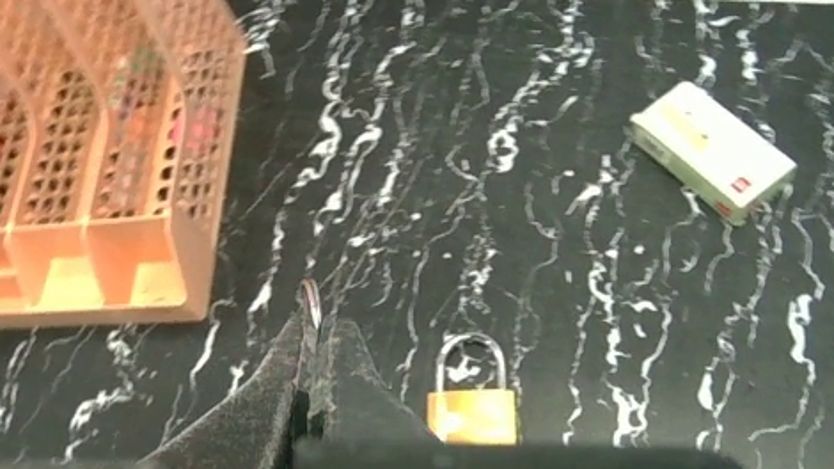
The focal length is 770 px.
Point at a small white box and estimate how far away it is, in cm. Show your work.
Position in the image: (726, 164)
Opposite edges: (656, 102), (768, 198)
Span in the image = √((768 − 656)² + (198 − 102)²) = 148 px
Physical span ≈ 11.6 cm
Distance = focal length × physical span ÷ span in the image = 770 × 11.6 ÷ 148 = 60.4 cm
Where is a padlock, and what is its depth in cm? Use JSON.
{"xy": [471, 414], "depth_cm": 58.4}
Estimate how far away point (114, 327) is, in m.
0.724
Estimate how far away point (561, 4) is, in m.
0.740
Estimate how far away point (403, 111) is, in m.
0.737
